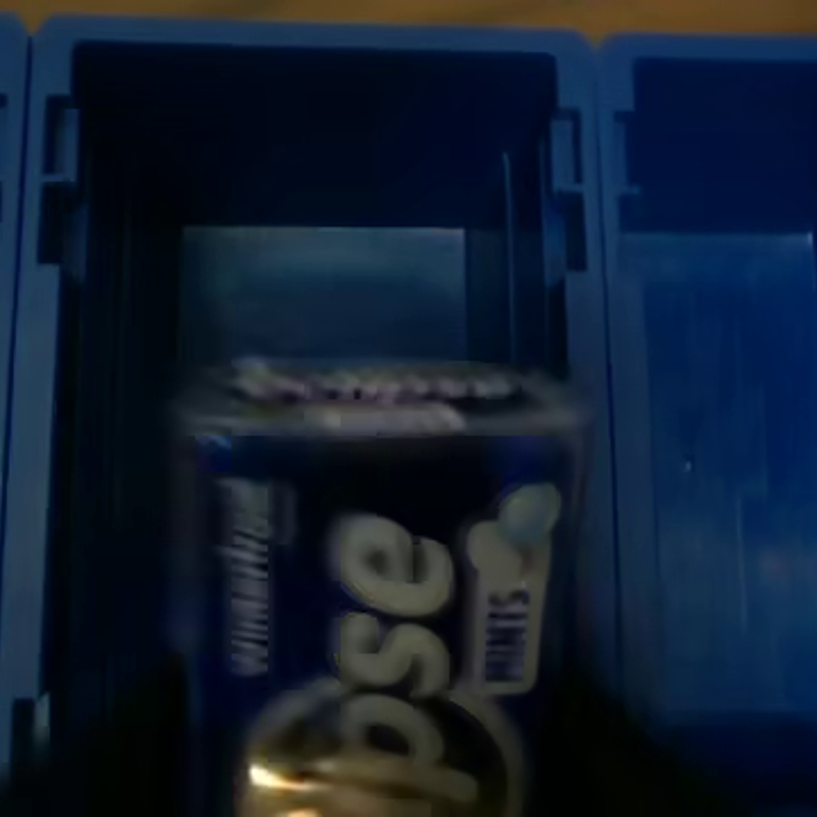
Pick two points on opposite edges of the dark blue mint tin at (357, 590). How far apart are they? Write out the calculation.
Physical span ≈ 4.4 cm
Edges: (180, 590), (561, 590)
Span in the image = 561 − 180 = 381 px
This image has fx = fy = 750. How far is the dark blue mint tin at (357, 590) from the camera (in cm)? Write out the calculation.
Distance = focal length × physical span ÷ span in the image = 750 × 4.4 ÷ 381 = 8.7 cm
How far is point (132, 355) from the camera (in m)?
0.162
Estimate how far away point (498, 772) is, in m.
0.086
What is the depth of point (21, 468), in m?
0.120
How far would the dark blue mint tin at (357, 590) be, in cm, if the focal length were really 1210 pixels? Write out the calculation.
Distance = focal length × physical span ÷ span in the image = 1210 × 4.4 ÷ 381 = 14.0 cm
